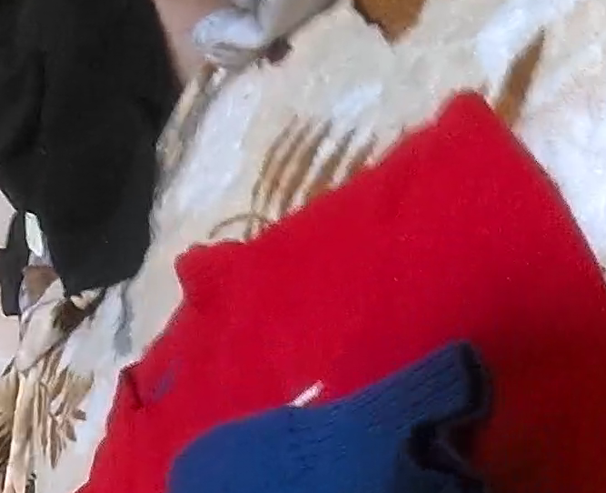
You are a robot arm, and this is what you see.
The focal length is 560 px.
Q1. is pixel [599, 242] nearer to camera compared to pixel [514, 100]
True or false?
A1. true

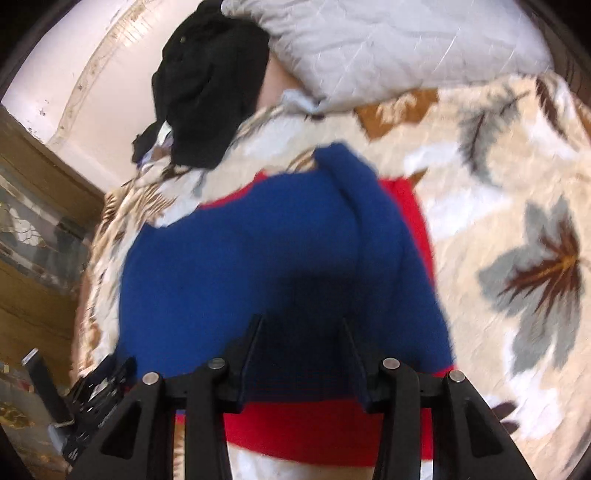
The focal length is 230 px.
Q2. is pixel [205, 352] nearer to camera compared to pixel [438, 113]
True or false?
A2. true

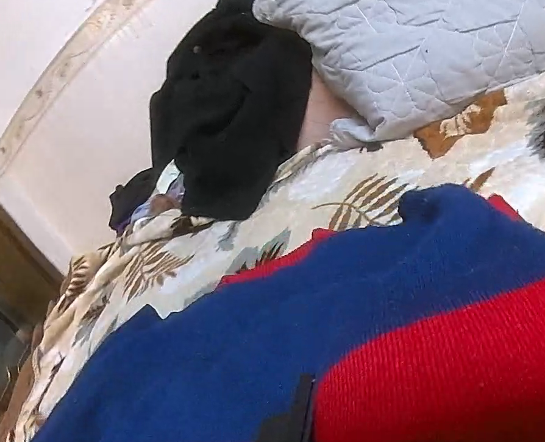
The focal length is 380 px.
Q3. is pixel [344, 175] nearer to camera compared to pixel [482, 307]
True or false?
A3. false

